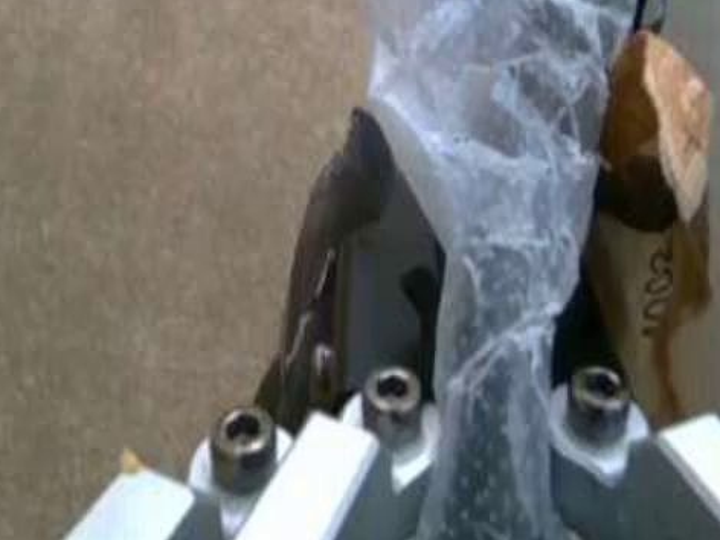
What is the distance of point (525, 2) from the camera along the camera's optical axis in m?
0.12

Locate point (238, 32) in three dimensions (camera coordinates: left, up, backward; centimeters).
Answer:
(9.3, 13.8, -57.0)

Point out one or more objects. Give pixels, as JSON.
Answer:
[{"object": "wooden stick", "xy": [655, 141]}]

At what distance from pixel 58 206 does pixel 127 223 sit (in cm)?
4.2

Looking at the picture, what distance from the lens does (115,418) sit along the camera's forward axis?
42.6 centimetres

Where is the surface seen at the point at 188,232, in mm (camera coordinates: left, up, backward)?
(111, 19, -487)

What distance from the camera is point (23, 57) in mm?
497

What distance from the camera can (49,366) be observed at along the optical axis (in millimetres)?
425

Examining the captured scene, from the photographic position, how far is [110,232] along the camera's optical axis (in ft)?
1.54

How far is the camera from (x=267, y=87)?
55.7 centimetres

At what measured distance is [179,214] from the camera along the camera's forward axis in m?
0.49

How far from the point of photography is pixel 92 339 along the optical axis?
0.44 metres
